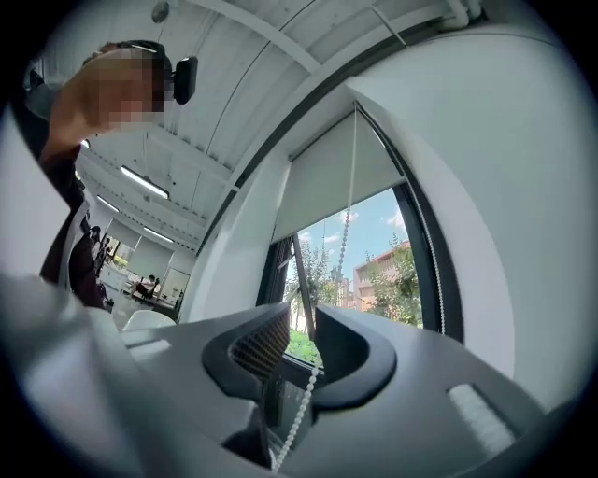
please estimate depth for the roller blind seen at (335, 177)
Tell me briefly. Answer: Around 64.0 cm.
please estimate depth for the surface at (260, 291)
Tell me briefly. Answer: Around 68.1 cm.
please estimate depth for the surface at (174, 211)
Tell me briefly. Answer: Around 253.1 cm.
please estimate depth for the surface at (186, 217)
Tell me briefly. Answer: Around 270.3 cm.
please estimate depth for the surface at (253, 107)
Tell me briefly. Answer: Around 105.1 cm.
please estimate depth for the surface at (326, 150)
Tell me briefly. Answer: Around 82.0 cm.
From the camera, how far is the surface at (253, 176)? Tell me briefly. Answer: 150.3 cm.
